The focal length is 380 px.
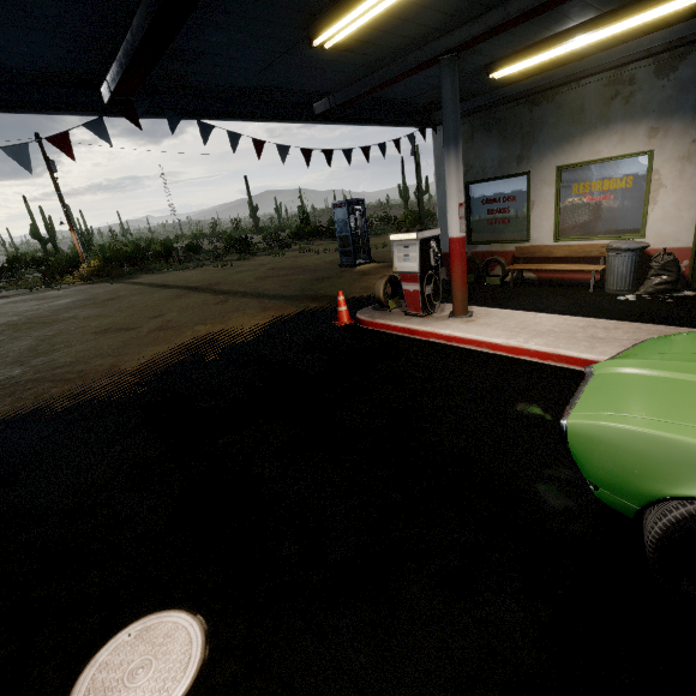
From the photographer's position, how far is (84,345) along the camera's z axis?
9.48 m

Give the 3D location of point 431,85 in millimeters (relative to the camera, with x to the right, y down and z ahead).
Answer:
(1648, -5152, 7492)

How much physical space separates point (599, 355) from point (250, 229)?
8047 cm

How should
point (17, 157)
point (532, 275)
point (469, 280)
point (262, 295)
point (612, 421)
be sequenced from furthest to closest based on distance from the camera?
point (262, 295)
point (469, 280)
point (532, 275)
point (17, 157)
point (612, 421)

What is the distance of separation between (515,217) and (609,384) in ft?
25.8

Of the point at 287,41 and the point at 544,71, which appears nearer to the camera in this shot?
the point at 287,41

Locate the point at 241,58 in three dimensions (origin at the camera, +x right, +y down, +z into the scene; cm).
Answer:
(-141, -388, 520)

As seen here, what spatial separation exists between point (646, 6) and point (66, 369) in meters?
11.0

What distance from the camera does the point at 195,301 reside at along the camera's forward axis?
43.1 ft

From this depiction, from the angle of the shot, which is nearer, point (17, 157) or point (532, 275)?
point (17, 157)

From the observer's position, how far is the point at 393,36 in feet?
16.8

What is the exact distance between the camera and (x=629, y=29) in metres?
5.92

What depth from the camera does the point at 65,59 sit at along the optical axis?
15.2 feet

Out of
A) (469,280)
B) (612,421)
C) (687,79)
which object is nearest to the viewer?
(612,421)

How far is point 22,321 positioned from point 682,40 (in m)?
18.0

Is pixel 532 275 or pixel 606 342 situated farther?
pixel 532 275

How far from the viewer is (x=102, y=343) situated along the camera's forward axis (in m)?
9.36

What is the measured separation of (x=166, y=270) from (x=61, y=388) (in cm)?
2110

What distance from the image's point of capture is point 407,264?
6832mm

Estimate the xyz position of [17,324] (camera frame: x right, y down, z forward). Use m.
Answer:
(-10.52, -0.76, 12.64)

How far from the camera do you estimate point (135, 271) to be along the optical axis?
25142mm

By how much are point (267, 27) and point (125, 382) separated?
18.5ft

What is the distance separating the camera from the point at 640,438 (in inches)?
76.3
